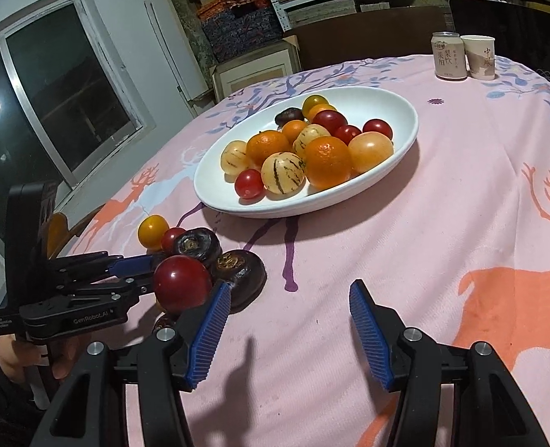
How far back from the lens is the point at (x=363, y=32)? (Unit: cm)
Depth: 97.7 cm.
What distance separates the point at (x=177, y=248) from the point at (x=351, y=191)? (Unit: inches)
Best guess: 5.9 in.
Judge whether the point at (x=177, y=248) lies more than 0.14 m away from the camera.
Yes
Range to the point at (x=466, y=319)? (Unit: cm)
Its depth is about 9.9 cm.
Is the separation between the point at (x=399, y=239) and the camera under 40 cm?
Yes
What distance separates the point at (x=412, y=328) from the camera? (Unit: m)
0.074 m.
